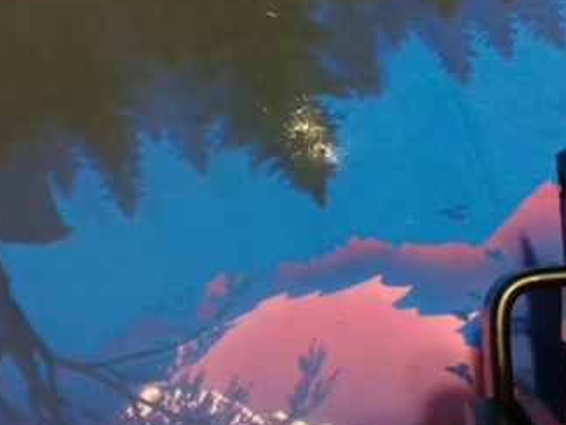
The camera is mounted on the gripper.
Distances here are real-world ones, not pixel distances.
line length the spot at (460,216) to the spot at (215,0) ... 0.154 metres
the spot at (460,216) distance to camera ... 0.365 metres
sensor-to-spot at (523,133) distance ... 0.363 metres
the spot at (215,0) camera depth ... 0.381 metres
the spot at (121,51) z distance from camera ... 0.385 metres
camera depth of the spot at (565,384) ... 0.352 metres
